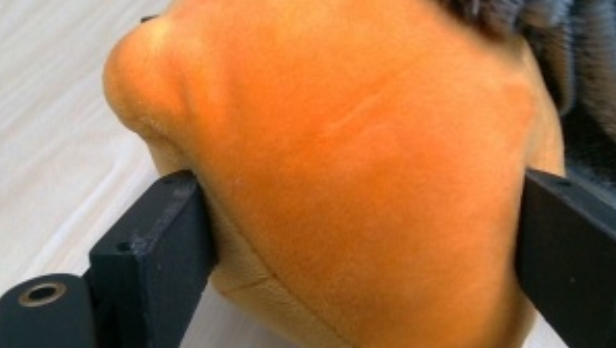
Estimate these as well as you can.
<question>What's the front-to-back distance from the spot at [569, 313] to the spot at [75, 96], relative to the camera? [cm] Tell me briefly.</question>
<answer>Around 15.5 centimeters, I think.</answer>
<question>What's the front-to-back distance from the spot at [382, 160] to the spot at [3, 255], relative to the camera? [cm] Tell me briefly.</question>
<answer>Around 9.9 centimeters, I think.</answer>
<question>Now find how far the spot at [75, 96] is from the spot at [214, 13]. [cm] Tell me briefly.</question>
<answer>Around 18.0 centimeters, point to point.</answer>
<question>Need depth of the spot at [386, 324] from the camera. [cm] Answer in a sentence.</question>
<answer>The spot at [386, 324] sits about 8.0 centimeters away.</answer>
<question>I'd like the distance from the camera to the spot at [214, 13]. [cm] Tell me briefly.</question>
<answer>7.9 centimeters or so.</answer>
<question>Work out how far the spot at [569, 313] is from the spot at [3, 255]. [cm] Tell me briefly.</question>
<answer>roughly 18.9 centimeters</answer>
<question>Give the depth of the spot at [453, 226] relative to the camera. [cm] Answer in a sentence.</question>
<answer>Its depth is about 7.6 centimeters.</answer>
